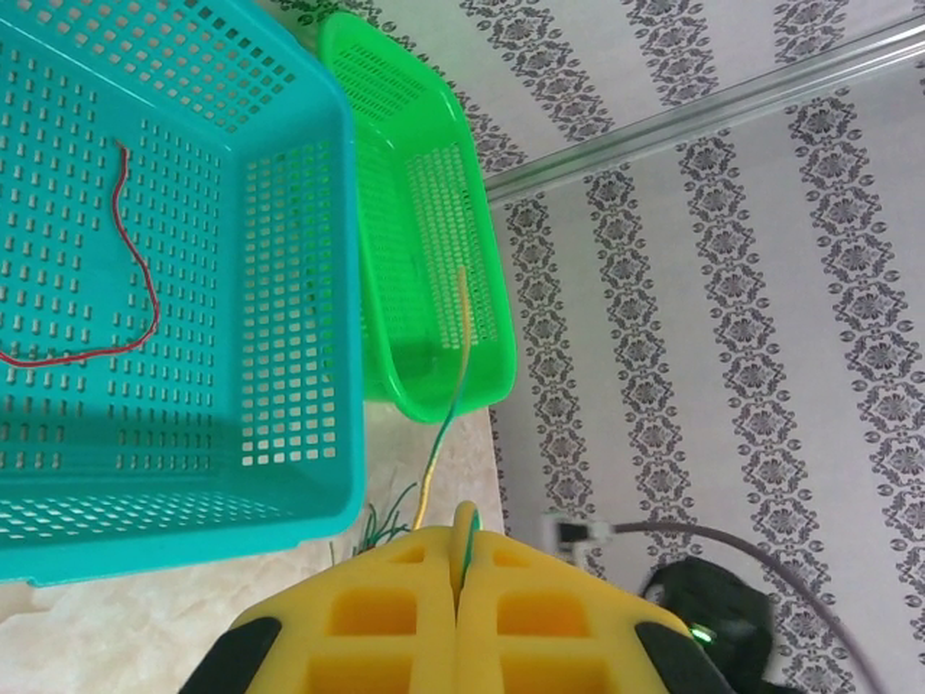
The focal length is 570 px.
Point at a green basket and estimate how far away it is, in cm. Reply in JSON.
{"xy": [434, 188], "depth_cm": 69.8}
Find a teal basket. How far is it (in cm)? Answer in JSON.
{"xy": [289, 477], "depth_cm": 39.3}
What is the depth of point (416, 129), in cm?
68.5
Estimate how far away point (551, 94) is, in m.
0.710
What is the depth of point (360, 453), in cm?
39.1
